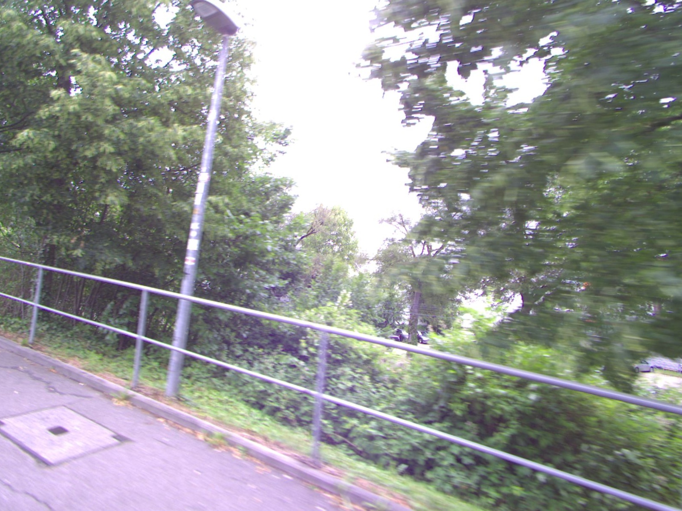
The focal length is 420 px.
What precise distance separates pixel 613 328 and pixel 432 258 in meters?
1.36

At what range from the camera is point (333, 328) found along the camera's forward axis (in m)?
8.56

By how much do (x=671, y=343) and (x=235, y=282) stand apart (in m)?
5.51

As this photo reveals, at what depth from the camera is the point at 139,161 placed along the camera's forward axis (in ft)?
15.8

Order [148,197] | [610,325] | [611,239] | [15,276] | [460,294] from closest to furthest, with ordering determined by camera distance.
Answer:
[610,325] → [611,239] → [460,294] → [148,197] → [15,276]

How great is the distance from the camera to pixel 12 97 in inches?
170

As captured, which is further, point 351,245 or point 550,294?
point 351,245

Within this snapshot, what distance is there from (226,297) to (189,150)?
346 centimetres

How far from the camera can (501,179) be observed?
8.90 feet

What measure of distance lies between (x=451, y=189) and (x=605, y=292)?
1437mm

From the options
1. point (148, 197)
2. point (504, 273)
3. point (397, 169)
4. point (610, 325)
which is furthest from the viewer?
point (148, 197)

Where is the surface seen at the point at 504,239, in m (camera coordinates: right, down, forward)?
(1.43, -0.14, 3.75)

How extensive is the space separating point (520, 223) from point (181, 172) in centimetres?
582

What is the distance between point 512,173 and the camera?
299 cm

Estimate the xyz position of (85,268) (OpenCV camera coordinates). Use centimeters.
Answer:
(-353, 17, 566)

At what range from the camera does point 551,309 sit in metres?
3.07

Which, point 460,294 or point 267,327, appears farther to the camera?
point 267,327

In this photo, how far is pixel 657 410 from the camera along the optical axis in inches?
260

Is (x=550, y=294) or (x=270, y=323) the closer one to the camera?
(x=550, y=294)

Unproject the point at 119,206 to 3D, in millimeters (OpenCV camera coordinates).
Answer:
(-2376, -502, 4444)

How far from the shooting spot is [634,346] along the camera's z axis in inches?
81.6

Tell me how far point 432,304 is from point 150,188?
4094 mm

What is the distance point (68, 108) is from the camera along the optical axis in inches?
154
